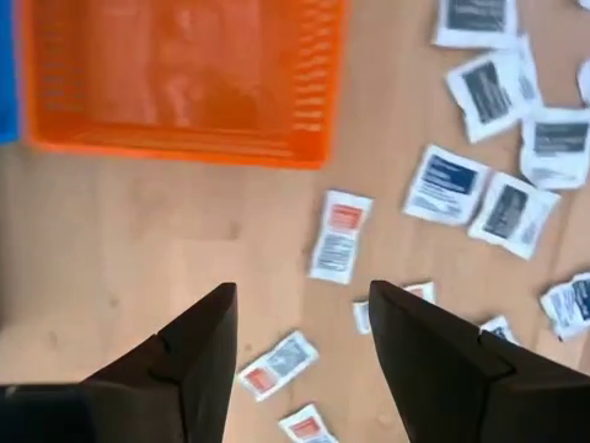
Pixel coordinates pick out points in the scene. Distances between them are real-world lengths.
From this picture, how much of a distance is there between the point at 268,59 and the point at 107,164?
11.9 centimetres

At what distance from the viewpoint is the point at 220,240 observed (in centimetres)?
26.6

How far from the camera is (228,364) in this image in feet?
0.29

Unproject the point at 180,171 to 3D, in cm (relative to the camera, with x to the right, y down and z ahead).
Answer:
(-7.4, -3.2, 25.0)

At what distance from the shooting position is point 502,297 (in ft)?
1.02

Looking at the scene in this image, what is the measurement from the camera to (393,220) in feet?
0.93

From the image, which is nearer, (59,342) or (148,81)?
(148,81)

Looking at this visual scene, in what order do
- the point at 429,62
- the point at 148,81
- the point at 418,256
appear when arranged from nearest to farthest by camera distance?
the point at 148,81, the point at 429,62, the point at 418,256

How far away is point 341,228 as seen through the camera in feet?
0.91

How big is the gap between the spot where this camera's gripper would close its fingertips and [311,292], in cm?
17.9

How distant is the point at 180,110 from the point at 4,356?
0.697 ft

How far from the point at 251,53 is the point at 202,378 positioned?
0.21 m

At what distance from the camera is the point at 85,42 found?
0.720ft

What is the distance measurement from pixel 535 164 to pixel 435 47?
0.11 metres

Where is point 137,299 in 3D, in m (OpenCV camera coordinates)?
(-0.110, 0.054, 0.267)

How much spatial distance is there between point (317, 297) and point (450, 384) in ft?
0.72

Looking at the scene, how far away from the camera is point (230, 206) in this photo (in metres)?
0.26

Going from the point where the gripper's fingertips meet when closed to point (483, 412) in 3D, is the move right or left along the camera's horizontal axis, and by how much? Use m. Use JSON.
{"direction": "right", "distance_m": 0.026}

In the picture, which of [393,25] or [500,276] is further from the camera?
[500,276]

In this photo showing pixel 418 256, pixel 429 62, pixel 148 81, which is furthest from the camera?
pixel 418 256

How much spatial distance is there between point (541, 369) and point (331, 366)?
0.26 meters

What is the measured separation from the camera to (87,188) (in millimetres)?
244

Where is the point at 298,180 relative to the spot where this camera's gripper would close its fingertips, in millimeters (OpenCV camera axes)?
(0, -47, 154)

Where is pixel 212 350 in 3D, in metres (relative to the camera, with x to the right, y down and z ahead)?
(-0.016, 0.024, 0.074)

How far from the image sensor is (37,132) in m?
0.18

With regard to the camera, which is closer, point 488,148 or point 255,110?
point 255,110

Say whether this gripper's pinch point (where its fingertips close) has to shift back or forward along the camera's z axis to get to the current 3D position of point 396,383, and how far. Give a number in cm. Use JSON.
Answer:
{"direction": "back", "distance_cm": 2.0}
